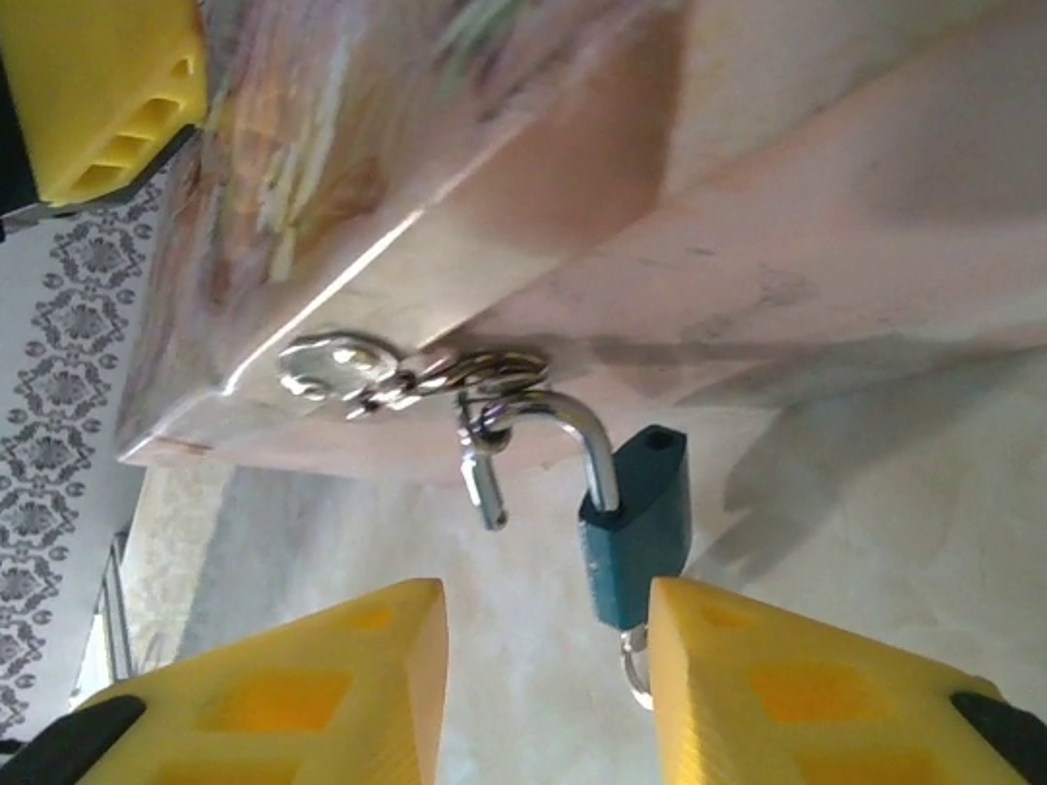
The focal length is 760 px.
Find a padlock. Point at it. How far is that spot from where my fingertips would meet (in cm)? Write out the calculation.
Where the fingertips would meet: at (549, 616), depth ~ 9.3 cm
Padlock: at (635, 542), depth ~ 11.5 cm
Forward = object depth - fingertip depth = 11.5 - 9.3 = 2.2 cm
Right of the fingertips ~ 1.3 cm
Down from the fingertips ~ -0.3 cm
Distance = sqrt(forward**2 + right**2 + down**2) = sqrt(2.2**2 + 1.3**2 + (-0.3)**2) = 2.6 cm
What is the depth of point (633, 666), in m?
0.14
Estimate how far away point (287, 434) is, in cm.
13.7
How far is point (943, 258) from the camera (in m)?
0.08
